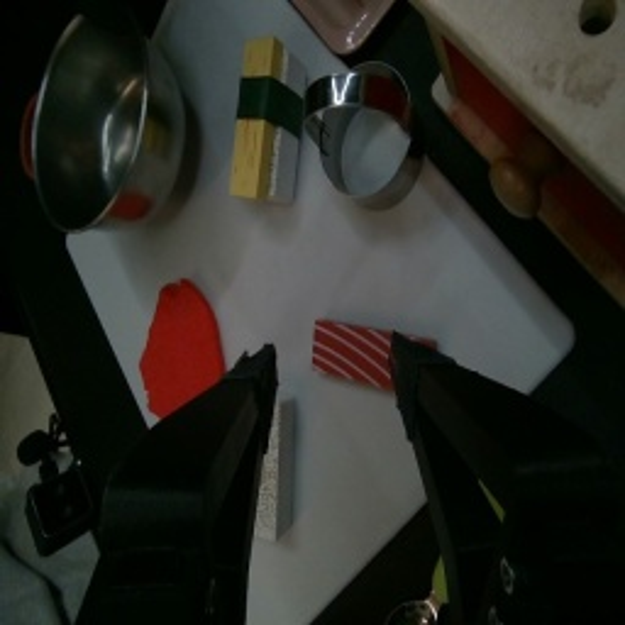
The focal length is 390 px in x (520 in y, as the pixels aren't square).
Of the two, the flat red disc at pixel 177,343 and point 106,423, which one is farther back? point 106,423
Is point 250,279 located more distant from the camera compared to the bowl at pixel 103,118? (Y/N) N
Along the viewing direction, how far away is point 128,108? 33.7 cm
